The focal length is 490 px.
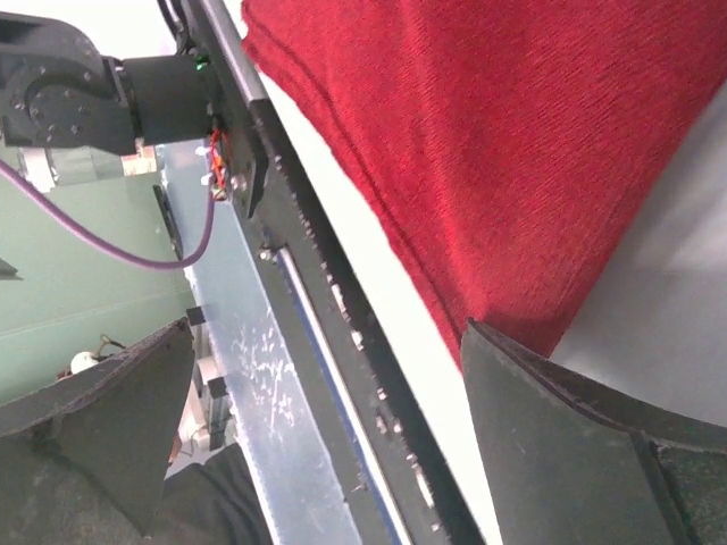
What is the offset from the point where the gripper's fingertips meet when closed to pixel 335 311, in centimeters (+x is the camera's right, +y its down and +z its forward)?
(-0.4, 0.5, 12.6)

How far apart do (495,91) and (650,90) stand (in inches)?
1.61

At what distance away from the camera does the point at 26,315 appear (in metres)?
1.35

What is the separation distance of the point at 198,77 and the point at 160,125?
1.72 inches

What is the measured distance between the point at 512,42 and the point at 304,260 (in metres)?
0.20

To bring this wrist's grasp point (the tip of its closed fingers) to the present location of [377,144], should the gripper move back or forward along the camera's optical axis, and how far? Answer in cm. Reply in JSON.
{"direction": "forward", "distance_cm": 3.8}

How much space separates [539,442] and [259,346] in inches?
15.07

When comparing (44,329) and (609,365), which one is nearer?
(609,365)

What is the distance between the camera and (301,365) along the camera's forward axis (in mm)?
342

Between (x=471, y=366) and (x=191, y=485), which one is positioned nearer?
(x=471, y=366)

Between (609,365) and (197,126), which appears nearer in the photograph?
(609,365)

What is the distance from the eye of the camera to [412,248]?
0.18 meters

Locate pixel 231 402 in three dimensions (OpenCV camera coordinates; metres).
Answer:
(-0.201, 0.196, 0.728)

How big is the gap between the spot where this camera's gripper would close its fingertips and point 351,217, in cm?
9.5

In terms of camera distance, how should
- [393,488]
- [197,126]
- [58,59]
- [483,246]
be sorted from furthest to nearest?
[197,126], [58,59], [393,488], [483,246]

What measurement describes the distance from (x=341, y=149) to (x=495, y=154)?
9.5 cm

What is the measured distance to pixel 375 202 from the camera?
0.644 ft

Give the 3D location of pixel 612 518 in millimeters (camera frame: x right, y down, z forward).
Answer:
(36, 35, 72)

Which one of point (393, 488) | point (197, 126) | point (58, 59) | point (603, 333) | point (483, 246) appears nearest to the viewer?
point (603, 333)

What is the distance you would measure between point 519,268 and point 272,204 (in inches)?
8.76

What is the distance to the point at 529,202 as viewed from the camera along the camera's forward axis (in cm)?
13.0

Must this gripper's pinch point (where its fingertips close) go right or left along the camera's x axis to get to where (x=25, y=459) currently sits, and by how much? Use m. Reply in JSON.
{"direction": "left", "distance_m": 0.034}

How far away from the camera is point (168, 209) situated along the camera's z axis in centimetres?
82.6

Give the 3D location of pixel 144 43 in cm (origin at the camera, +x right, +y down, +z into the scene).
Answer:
(-28.9, -30.2, 62.4)

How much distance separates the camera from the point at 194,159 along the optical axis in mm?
554

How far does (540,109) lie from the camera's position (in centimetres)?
12.0

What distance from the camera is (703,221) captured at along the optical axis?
0.10 metres
